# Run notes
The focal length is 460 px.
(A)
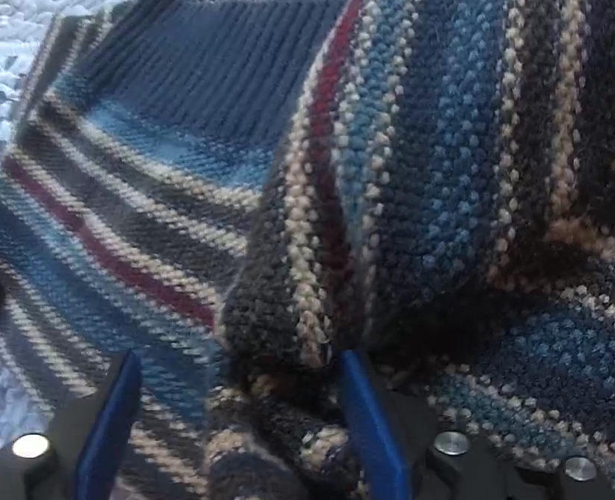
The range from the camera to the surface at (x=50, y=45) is 29.3 centimetres.
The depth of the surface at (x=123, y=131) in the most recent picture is 23.8 centimetres.
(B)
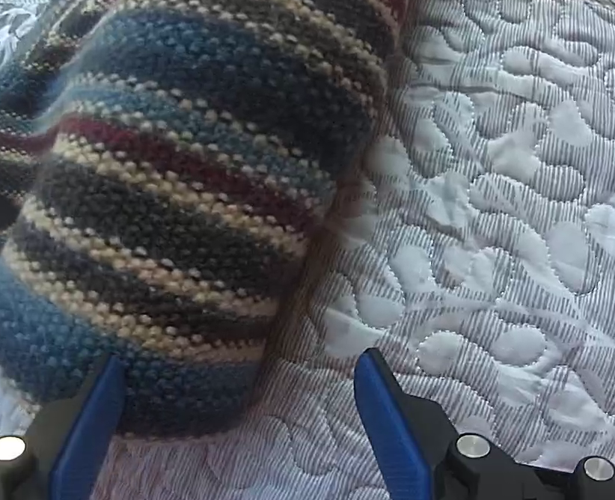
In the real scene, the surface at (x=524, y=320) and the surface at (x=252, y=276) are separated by 10.1 centimetres, point to point.
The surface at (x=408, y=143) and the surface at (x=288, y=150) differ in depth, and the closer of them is the surface at (x=288, y=150).
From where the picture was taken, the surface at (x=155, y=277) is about 13.4 centimetres away.
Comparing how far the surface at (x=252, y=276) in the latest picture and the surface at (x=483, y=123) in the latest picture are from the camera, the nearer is the surface at (x=252, y=276) in the latest picture.
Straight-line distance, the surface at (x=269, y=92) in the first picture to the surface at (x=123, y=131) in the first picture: 9.2 centimetres.
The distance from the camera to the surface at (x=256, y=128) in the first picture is 20.2 centimetres.
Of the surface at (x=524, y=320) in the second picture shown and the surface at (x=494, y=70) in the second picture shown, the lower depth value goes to the surface at (x=524, y=320) in the second picture shown.
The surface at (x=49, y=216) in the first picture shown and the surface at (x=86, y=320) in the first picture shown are 8.0 centimetres apart.
